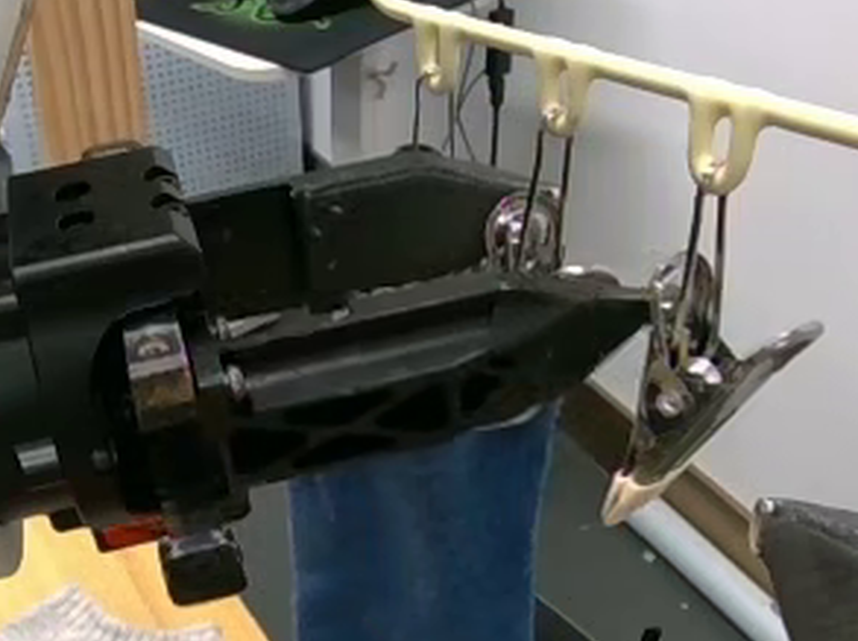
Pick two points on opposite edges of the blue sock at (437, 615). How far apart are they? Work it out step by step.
Real size ≈ 5.2 cm
Edges: (298, 602), (531, 625)
Size in pixels = sqrt((531 - 298)^2 + (625 - 602)^2) = 234 px
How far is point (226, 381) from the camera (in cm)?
16.9
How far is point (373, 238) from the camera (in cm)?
21.0
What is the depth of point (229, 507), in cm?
18.1
